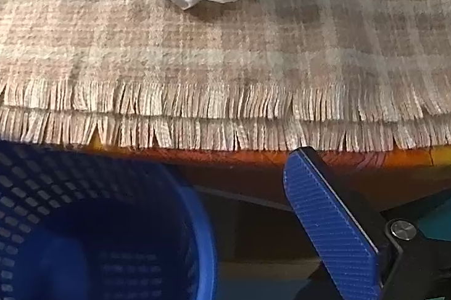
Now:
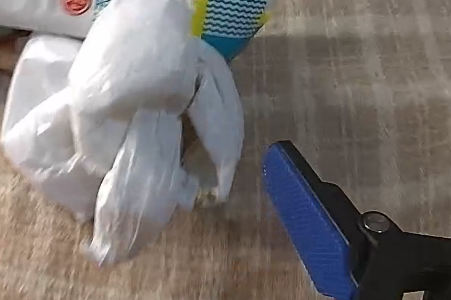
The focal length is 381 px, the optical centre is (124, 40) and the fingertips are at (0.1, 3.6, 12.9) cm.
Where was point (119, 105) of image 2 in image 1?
out of view
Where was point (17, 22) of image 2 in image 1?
out of view
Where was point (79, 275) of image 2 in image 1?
[185, 44]
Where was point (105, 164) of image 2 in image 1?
out of view
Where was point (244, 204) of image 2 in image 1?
[282, 1]
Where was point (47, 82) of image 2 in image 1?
out of view
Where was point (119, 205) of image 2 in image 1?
out of view
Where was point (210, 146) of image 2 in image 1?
out of view
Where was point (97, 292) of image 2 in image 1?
[200, 52]
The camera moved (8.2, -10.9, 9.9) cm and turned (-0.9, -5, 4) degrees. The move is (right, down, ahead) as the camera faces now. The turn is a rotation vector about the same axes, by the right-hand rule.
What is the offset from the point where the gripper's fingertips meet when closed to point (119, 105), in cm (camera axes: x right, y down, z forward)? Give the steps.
Match in image 1: out of view, so can't triangulate
Estimated depth ≈ 12.4 cm
Right of the camera = (x − centre x) × depth / focal length = (119 − 124) × 12.4 / 381 = -0.2 cm
Down from the camera = (y − centre y) × depth / focal length = (105 − 40) × 12.4 / 381 = 2.1 cm
Offset = (right, down, depth) − fingertips = (-0.2, 2.1, 12.4) − (0.1, 3.6, 12.9) = (-0.3, -1.5, -0.5) cm
Between the fingers? maybe
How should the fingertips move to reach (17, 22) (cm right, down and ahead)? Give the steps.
Match in image 1: out of view, so can't triangulate
Estimated depth ≈ 17.6 cm
Right of the camera ≈ -5.1 cm
Down from the camera ≈ -0.8 cm
Offset = (right, down, depth) − fingertips = (-5.1, -0.8, 17.6) − (0.1, 3.6, 12.9) = (-5.2, -4.4, 4.7) cm
Between the fingers? no
